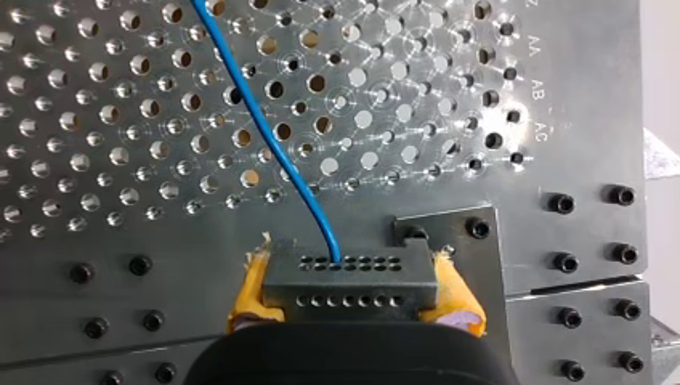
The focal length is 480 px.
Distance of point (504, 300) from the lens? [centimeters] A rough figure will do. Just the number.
24
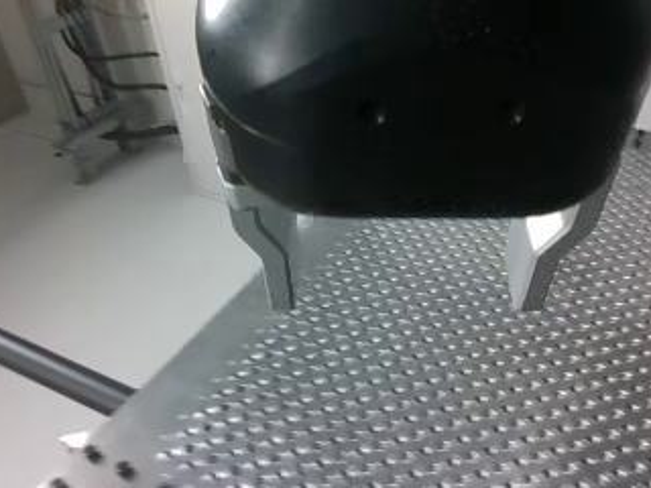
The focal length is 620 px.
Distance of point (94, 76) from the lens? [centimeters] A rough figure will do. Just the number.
216
